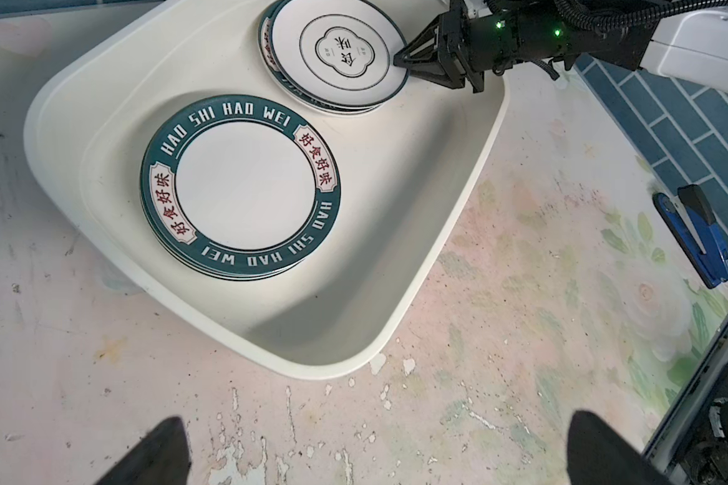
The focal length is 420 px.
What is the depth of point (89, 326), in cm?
33.6
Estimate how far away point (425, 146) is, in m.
0.551
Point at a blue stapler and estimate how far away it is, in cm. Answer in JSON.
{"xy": [705, 252], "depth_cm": 66.3}
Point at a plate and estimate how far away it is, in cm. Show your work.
Location: (239, 166)
Endpoints: (181, 109), (296, 262)
Size in the image = sqrt((296 - 181)^2 + (262 - 109)^2) = 191 px
Physical size ≈ 17.8 cm
Distance = focal length * physical size / size in the image = 420 * 17.8 / 191 = 39.1 cm
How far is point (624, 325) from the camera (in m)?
0.562
